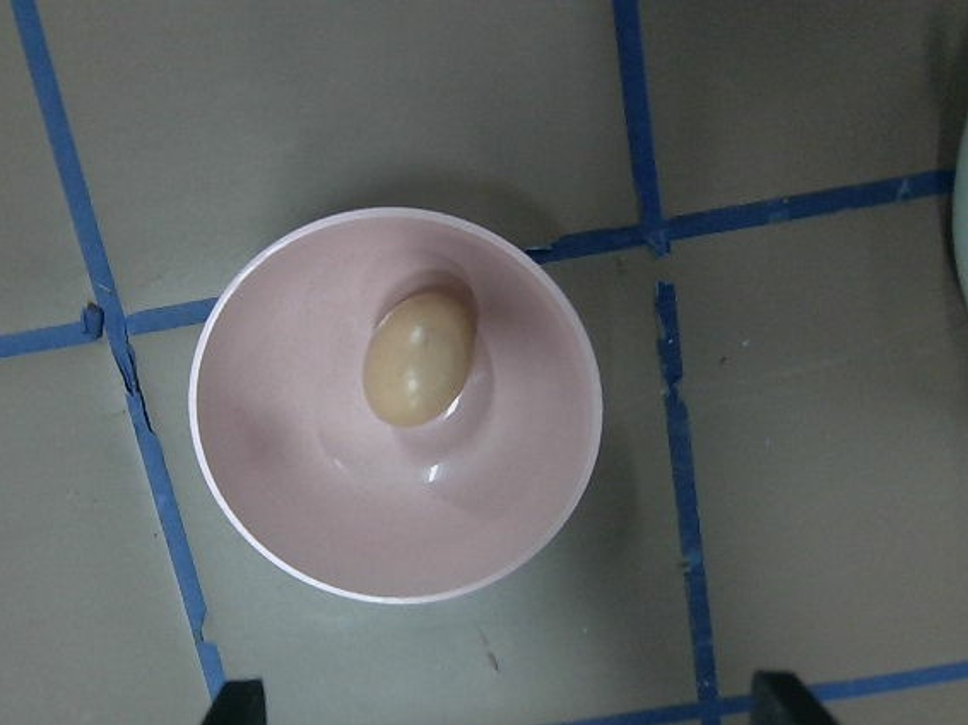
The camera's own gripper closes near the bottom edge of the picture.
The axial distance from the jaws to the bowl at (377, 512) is 16 centimeters.
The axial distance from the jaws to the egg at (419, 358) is 14 centimeters.
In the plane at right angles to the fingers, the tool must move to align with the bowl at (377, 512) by 4 centimeters to the left and 0 centimeters up.
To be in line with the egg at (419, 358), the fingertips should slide 2 centimeters to the left.
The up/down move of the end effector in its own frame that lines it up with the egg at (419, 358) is 6 centimeters up.
